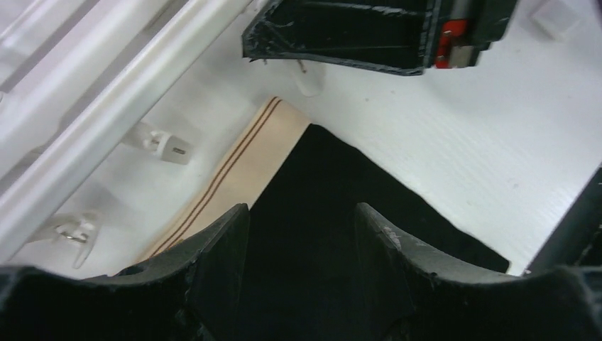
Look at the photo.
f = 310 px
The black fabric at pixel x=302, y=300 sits 8.8 centimeters from the gripper's fingertips.
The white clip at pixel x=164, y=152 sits 10.3 centimeters from the gripper's fingertips.
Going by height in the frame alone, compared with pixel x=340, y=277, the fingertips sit higher.
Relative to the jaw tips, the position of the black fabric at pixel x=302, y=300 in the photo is lower.
